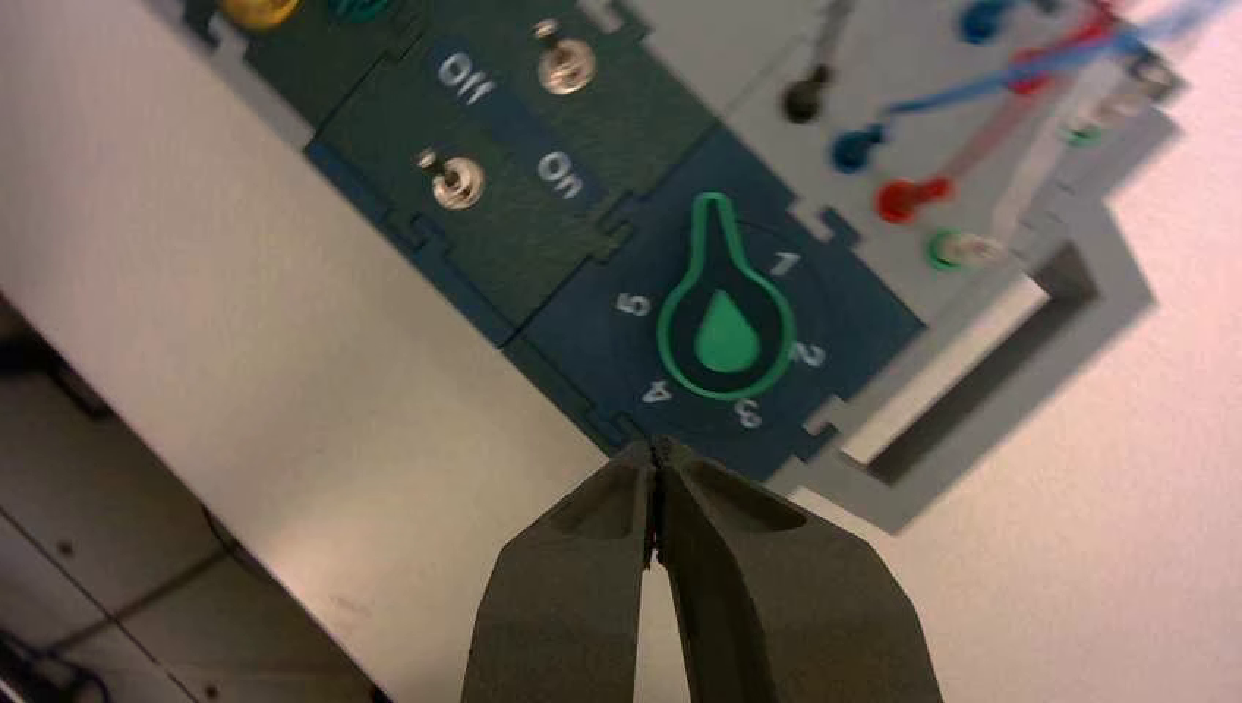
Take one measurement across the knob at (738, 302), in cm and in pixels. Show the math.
Actual span ≈ 3.8 cm
Edges: (677, 284), (793, 320)
Span in pixels = √((793 - 677)² + (320 - 284)²) = 121 px
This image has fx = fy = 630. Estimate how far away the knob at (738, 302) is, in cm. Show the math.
Depth = focal length · actual span / span in pixels = 630 · 3.8 / 121 = 19.8 cm
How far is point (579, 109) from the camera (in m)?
0.211
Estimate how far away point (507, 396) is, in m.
0.313
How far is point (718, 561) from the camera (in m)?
0.087
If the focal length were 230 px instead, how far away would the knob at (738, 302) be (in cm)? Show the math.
Depth = focal length · actual span / span in pixels = 230 · 3.8 / 121 = 7.2 cm
